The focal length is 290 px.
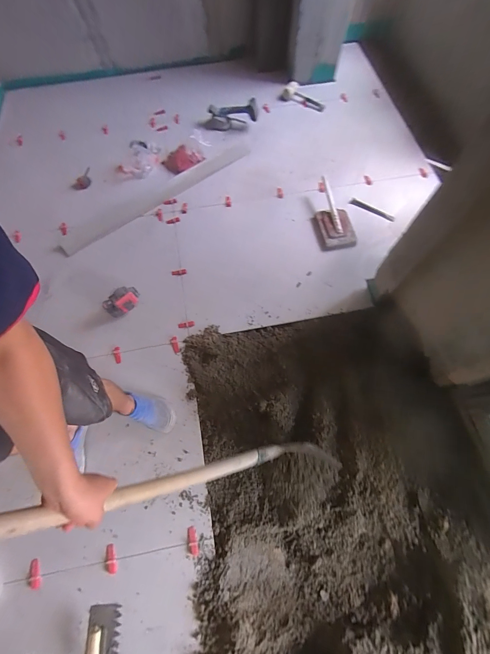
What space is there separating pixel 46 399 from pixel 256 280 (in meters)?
1.161

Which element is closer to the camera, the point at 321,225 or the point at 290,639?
the point at 290,639

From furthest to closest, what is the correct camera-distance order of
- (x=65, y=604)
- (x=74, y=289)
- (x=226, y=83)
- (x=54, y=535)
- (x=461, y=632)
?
(x=226, y=83) > (x=74, y=289) > (x=54, y=535) > (x=65, y=604) > (x=461, y=632)

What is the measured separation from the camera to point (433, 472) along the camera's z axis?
3.776 feet

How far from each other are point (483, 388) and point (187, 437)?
1.112 metres

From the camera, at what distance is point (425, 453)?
1.172 metres

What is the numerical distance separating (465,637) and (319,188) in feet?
6.069

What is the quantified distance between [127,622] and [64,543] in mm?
346

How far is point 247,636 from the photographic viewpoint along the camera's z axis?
2.962ft

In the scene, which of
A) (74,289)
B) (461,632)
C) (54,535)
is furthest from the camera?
(74,289)

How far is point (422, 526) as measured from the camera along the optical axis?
3.383ft

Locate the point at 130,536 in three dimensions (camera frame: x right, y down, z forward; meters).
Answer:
(-0.408, 0.748, 1.046)

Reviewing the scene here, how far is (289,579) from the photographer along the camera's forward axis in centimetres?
103.8

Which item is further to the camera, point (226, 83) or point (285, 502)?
point (226, 83)

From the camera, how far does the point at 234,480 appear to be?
1.073 metres

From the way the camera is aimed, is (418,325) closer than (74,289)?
Yes

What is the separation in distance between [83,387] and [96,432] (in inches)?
21.86

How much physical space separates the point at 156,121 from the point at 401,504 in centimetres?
230.0

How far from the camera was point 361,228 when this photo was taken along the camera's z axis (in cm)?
167.5

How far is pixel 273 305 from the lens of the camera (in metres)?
1.383

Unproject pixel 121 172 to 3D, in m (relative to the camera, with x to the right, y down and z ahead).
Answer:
(-0.697, -0.871, 1.654)

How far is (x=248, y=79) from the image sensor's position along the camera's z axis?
6.229 feet

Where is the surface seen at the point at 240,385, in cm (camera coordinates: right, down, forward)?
(-1.7, 24.0, 121.4)
